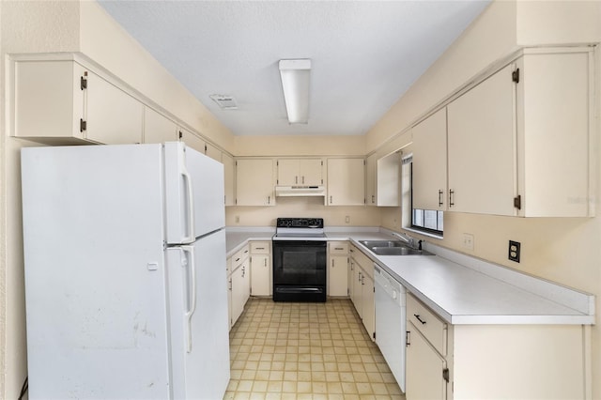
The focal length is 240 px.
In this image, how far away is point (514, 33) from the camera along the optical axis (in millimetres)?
1126

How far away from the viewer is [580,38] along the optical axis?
1.10 meters

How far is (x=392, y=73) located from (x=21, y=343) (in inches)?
114

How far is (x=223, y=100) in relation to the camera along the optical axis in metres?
2.47

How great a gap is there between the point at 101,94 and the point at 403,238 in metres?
2.98

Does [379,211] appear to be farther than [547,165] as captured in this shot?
Yes

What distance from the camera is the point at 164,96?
1.91 meters

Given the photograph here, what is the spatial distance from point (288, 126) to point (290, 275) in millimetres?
2141

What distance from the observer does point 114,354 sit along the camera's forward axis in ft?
3.87

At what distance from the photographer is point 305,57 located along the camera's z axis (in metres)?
1.74

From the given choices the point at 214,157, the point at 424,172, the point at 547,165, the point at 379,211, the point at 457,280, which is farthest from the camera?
the point at 379,211

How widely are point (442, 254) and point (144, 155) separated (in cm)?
233

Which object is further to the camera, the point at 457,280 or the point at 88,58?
the point at 457,280

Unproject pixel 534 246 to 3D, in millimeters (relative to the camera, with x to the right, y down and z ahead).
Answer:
(1301, 258, 1332)

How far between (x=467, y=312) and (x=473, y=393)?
1.25 feet

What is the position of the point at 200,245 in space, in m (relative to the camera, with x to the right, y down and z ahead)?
(-0.58, 0.26, 1.39)

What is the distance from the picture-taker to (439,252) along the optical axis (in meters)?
2.16

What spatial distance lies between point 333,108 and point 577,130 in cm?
199

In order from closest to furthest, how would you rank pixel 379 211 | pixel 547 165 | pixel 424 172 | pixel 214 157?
pixel 547 165
pixel 424 172
pixel 214 157
pixel 379 211

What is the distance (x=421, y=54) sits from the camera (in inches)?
67.7

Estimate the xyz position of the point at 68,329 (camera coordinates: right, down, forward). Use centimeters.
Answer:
(-114, 64, 118)

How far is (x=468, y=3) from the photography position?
1.27 m

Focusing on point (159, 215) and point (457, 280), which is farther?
point (457, 280)
